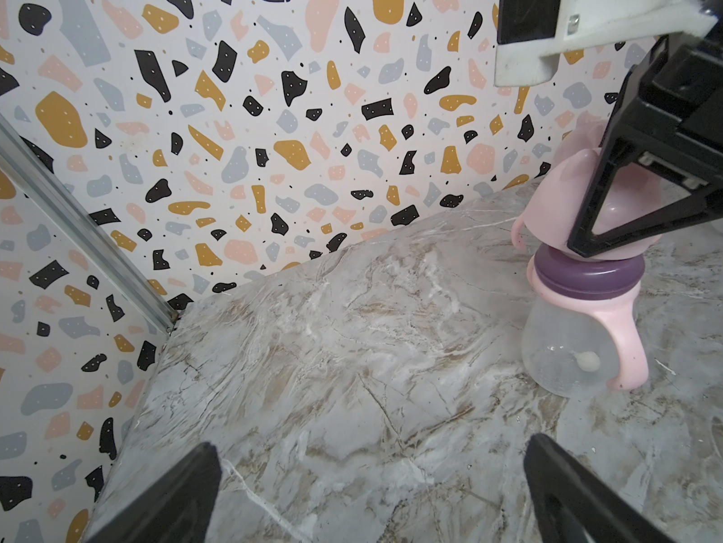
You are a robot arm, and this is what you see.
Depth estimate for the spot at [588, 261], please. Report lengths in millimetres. approximately 206 millimetres
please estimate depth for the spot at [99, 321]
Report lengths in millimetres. approximately 506 millimetres
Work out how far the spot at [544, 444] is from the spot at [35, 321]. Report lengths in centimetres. approximately 59.7 centimetres
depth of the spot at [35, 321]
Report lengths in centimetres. approximately 41.7 centimetres
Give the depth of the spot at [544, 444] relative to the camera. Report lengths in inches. approximately 3.2 inches
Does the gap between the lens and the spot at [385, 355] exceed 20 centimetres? yes
